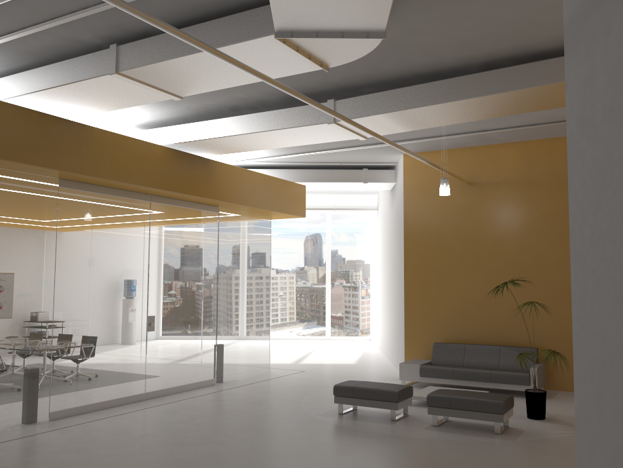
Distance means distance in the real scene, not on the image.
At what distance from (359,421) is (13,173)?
557cm

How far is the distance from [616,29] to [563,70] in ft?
11.3

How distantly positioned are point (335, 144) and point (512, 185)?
3.40m

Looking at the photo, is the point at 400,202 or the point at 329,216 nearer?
the point at 400,202

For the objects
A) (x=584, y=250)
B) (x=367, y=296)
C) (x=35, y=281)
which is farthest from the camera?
(x=367, y=296)

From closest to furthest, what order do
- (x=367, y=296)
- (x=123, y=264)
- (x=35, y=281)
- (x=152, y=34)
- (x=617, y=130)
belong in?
(x=617, y=130) < (x=152, y=34) < (x=35, y=281) < (x=123, y=264) < (x=367, y=296)

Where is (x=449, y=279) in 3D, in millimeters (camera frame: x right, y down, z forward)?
(2676, 885, 11568)

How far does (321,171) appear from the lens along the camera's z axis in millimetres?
13433

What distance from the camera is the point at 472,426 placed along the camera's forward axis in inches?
307

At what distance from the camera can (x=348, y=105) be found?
798cm

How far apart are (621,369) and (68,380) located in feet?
24.0

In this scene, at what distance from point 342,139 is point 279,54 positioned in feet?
10.4

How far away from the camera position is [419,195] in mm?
12017

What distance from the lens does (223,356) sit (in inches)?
444

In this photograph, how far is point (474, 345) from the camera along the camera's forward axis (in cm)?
1086

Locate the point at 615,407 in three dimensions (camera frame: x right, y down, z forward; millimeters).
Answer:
(1731, 987, 3385)

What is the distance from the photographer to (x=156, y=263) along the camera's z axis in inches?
390

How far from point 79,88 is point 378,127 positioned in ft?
12.7

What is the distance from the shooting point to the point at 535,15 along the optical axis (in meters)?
5.90

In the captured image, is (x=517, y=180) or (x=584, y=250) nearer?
(x=584, y=250)

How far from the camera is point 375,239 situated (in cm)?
1824

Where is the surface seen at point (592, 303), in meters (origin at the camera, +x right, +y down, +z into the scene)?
(1.74, 0.43, 3.67)
